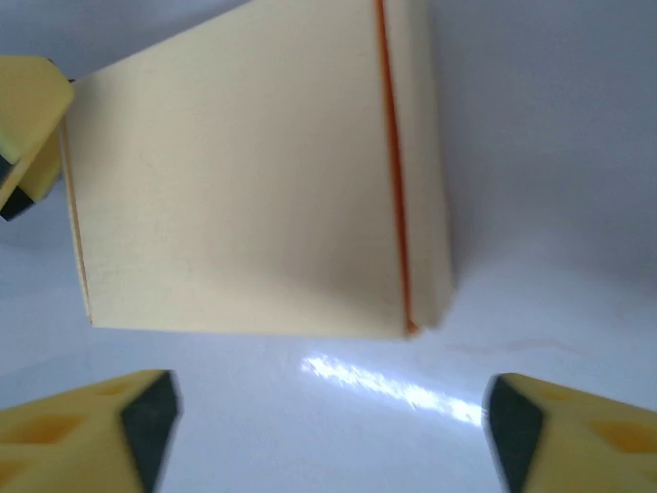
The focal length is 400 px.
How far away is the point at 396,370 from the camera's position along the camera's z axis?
0.516 ft

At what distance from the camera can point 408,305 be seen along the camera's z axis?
0.354 feet

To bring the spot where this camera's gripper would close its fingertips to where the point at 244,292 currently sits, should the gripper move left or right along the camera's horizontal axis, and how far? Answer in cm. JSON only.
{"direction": "left", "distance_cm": 2.8}

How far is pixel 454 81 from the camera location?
135 millimetres

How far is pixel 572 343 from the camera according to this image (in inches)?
5.04

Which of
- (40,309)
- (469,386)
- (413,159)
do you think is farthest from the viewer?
(40,309)

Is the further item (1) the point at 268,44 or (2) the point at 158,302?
(2) the point at 158,302

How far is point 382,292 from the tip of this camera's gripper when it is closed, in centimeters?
2.9

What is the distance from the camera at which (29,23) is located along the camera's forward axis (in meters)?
0.238

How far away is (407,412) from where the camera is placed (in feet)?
0.517

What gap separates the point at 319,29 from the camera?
0.355 ft

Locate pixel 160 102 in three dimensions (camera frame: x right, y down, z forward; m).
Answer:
(-0.058, -0.050, 0.140)

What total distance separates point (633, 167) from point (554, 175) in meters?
0.020

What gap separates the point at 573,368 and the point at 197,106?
149mm

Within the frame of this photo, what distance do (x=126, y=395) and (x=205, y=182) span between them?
0.076m

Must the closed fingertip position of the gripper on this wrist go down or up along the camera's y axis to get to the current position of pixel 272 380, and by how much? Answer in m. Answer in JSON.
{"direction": "down", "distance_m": 0.028}

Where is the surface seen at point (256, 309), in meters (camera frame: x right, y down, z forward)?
(-0.023, 0.020, 0.130)

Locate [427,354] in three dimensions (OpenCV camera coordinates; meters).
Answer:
(0.038, 0.041, 0.151)

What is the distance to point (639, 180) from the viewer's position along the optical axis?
115 mm

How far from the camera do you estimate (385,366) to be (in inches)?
6.28

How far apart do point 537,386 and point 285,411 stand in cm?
13.0

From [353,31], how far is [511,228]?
0.079 m

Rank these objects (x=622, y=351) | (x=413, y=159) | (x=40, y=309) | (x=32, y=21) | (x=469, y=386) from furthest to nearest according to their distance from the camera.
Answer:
1. (x=40, y=309)
2. (x=32, y=21)
3. (x=469, y=386)
4. (x=622, y=351)
5. (x=413, y=159)

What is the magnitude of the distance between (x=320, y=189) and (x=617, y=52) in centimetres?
9.3

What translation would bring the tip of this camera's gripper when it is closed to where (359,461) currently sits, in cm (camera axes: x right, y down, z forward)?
(1.3, 5.8, 7.7)

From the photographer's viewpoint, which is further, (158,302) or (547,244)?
(158,302)

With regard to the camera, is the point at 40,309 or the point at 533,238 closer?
the point at 533,238
